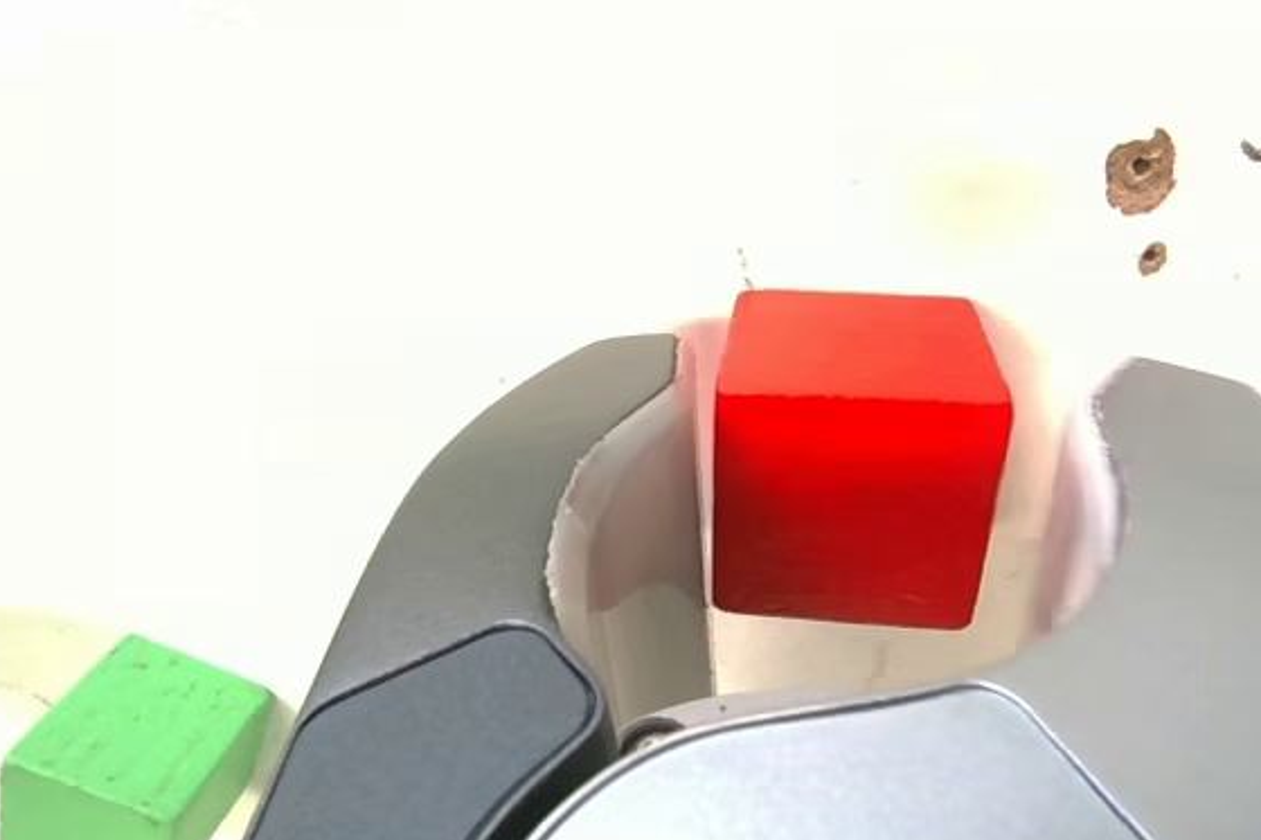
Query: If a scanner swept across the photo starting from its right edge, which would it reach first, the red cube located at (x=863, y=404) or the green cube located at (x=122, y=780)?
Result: The red cube
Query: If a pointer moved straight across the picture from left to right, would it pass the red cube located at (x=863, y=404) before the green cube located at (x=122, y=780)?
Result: No
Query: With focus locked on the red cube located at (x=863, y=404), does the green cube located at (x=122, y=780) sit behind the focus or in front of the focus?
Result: Behind the focus
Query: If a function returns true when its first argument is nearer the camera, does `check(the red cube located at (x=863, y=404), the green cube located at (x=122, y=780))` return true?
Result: Yes
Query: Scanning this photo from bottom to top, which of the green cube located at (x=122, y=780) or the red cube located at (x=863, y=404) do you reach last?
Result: The red cube
